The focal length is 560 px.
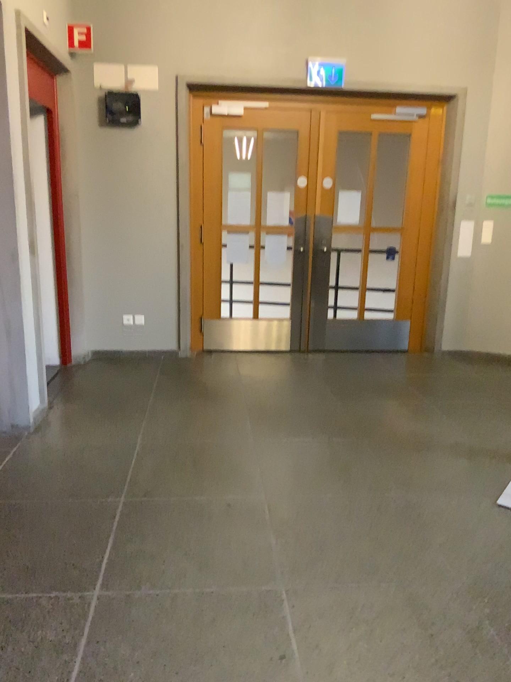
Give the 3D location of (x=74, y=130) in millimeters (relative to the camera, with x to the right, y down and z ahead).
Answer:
(-1494, -1684, 4676)

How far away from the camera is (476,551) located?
7.82 ft

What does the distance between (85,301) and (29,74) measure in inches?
70.9

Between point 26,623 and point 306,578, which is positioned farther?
point 306,578

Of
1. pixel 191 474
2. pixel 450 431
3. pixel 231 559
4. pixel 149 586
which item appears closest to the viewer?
pixel 149 586

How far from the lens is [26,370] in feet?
11.2

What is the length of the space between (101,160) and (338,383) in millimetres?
2746

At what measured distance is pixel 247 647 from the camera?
1.79 meters

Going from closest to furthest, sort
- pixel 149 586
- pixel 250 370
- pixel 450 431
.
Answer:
pixel 149 586, pixel 450 431, pixel 250 370

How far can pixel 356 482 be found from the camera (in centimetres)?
295

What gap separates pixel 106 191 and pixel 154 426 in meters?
2.31

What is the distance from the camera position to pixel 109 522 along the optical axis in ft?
8.24

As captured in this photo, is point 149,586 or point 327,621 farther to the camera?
point 149,586

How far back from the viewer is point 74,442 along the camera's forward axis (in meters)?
3.33

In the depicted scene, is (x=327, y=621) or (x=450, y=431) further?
(x=450, y=431)

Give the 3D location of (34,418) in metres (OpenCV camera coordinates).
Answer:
(-1.39, 0.53, 3.55)

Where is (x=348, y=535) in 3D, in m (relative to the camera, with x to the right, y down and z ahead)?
(0.41, 0.89, 2.47)

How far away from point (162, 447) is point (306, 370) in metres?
1.98

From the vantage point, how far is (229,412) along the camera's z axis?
3.84 m

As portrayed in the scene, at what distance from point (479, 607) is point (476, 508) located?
0.73 m

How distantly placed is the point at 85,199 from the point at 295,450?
290 centimetres

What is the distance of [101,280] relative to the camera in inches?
194

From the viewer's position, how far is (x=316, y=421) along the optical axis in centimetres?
375
